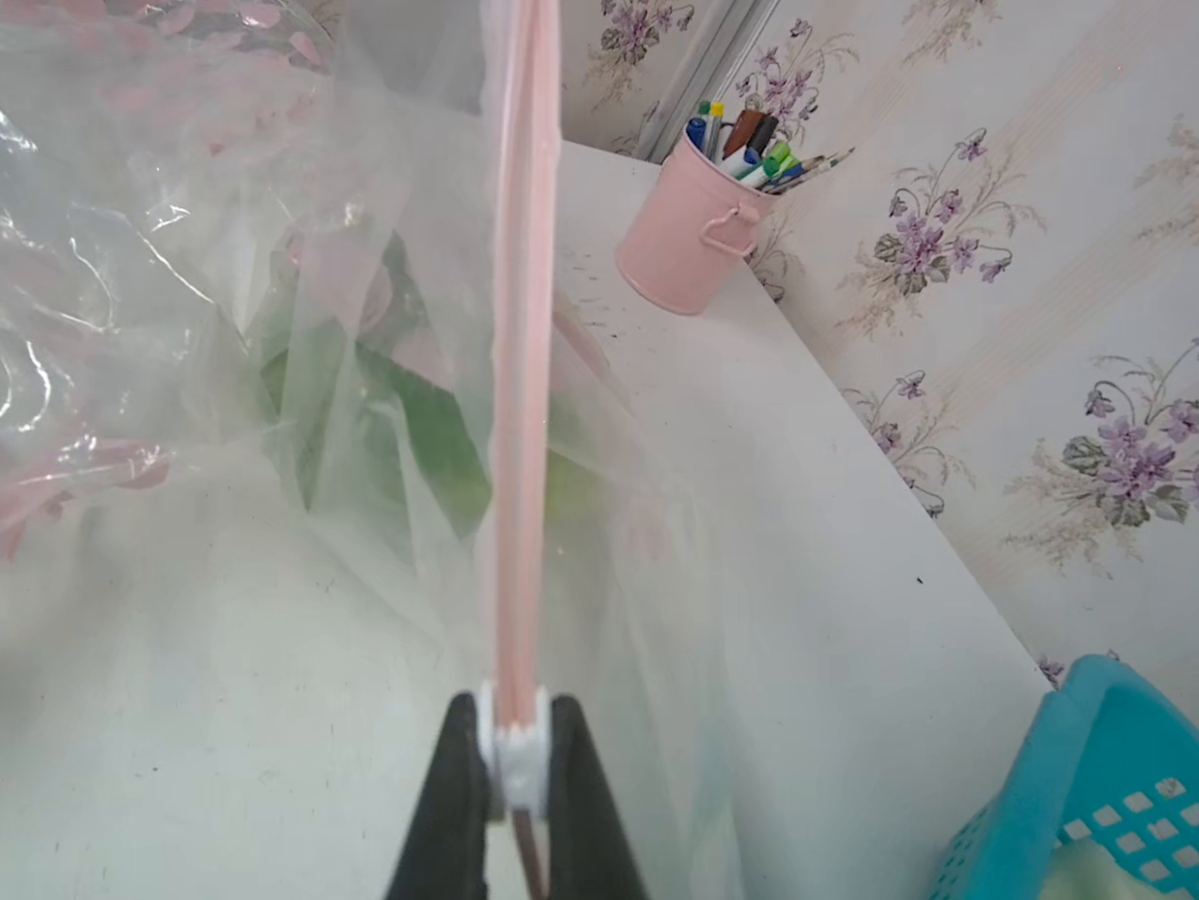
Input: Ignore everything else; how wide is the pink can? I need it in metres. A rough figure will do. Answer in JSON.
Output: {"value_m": 0.09}
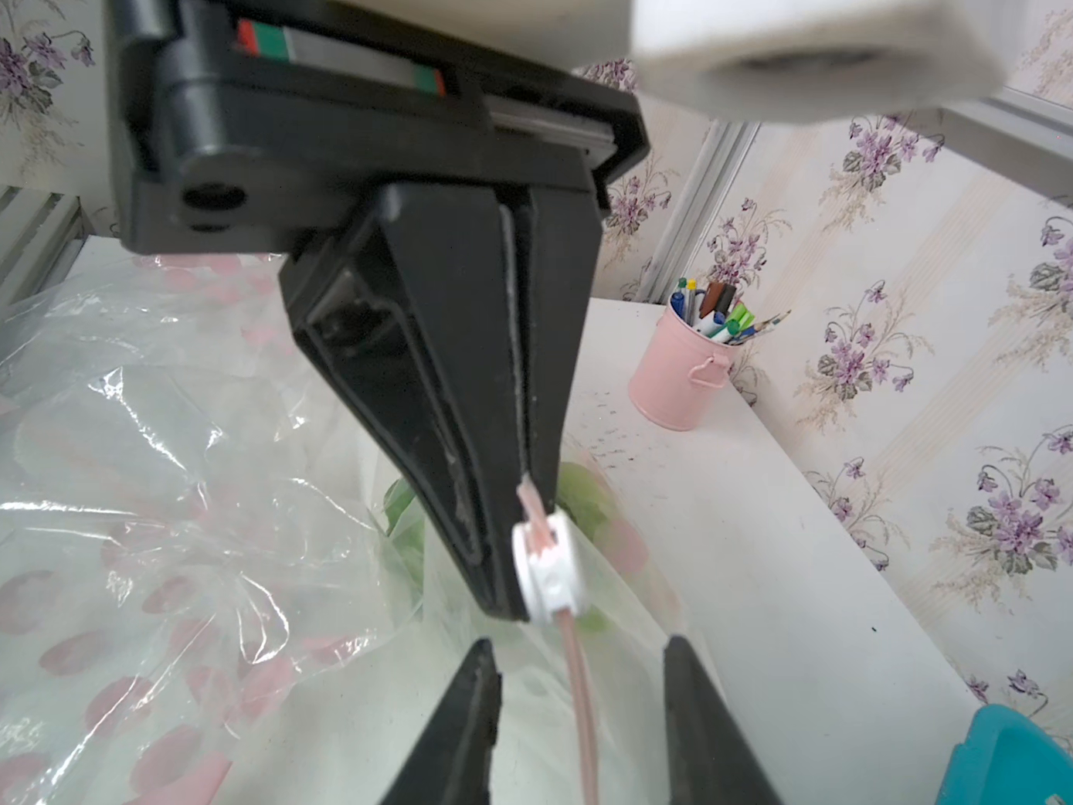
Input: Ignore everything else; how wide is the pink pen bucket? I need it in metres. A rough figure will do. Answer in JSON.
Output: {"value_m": 0.08}
